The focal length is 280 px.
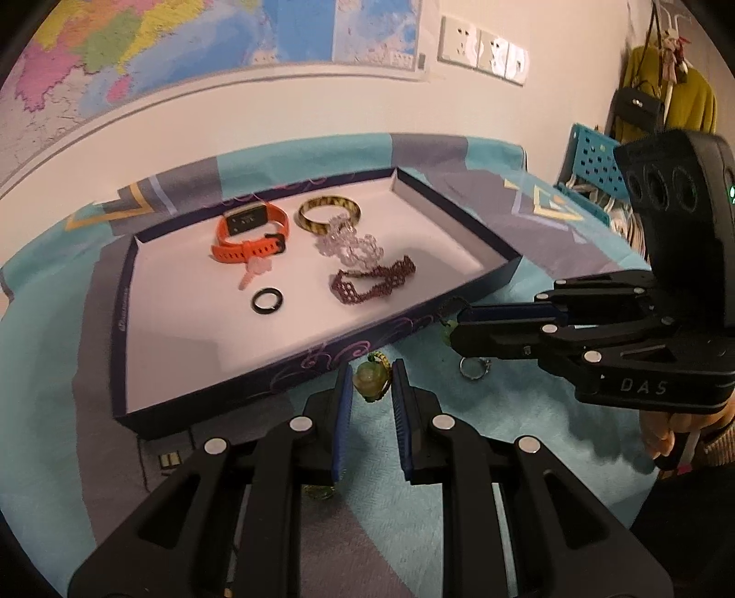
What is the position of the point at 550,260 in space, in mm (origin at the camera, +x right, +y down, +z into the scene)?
(197, -40, 260)

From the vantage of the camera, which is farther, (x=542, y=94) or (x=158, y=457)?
(x=542, y=94)

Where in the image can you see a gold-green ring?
(319, 492)

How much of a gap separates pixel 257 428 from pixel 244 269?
127 mm

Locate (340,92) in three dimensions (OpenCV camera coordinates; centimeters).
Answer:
(-4.0, -28.1, 31.2)

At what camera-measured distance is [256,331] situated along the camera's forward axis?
0.171 metres

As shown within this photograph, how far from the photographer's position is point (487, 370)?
167 millimetres

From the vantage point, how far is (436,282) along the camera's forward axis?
218 millimetres

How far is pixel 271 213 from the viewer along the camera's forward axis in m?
0.245

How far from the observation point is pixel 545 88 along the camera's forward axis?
43.7 cm

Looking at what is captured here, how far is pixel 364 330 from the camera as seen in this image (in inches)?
5.76

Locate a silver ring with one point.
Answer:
(473,366)

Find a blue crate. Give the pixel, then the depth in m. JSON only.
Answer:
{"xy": [592, 161], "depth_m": 0.577}

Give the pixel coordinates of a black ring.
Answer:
(266, 299)

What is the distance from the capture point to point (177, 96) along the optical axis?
210 millimetres

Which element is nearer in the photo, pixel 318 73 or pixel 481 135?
pixel 318 73

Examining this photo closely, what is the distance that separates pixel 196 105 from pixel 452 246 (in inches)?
13.40

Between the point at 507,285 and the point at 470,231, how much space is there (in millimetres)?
62

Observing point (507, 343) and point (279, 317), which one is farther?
point (279, 317)

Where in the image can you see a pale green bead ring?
[370, 376]

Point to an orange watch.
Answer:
[250,237]

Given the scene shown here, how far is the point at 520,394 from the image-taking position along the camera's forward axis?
155 mm

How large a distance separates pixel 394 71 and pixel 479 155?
245 mm
